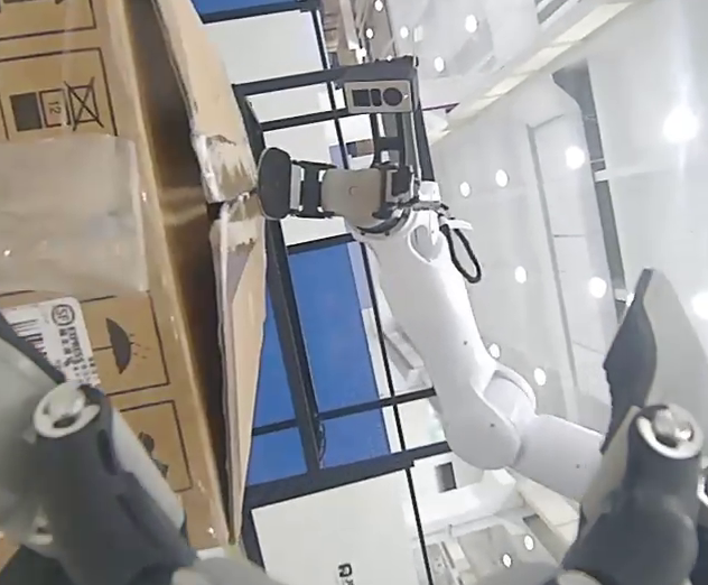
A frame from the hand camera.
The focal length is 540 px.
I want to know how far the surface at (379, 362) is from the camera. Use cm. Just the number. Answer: 339.8
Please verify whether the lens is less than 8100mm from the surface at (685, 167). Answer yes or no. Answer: Yes.
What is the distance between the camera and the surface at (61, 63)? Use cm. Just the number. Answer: 15.8
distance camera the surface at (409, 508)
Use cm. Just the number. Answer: 333.0
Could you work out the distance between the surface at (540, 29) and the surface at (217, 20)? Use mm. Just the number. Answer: 3385
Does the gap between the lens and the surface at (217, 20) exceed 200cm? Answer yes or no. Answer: Yes.
